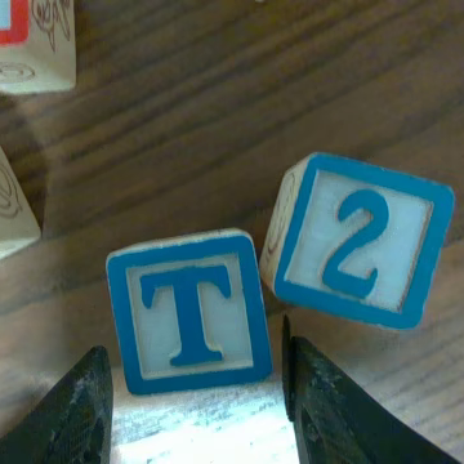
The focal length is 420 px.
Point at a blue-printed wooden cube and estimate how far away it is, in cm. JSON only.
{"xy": [186, 288], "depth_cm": 8.3}
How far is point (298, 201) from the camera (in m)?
0.082
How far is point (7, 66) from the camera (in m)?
0.096
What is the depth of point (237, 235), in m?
0.083
